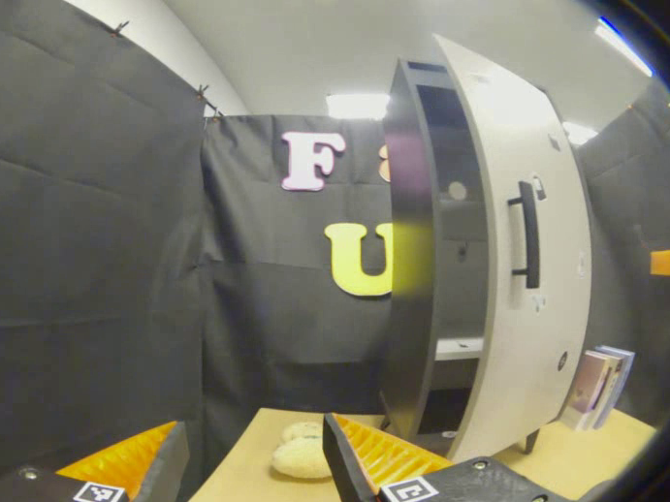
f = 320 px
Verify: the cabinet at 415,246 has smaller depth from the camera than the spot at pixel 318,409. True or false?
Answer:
True.
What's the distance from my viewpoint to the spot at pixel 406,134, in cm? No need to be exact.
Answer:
Depth: 72 cm.
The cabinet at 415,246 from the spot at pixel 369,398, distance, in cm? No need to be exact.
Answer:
That's roughly 83 cm.
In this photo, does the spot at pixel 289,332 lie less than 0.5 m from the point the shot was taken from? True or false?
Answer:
False.
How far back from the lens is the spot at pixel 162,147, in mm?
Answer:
It's roughly 958 mm from the lens.
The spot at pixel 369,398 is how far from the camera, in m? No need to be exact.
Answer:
1.17 m.
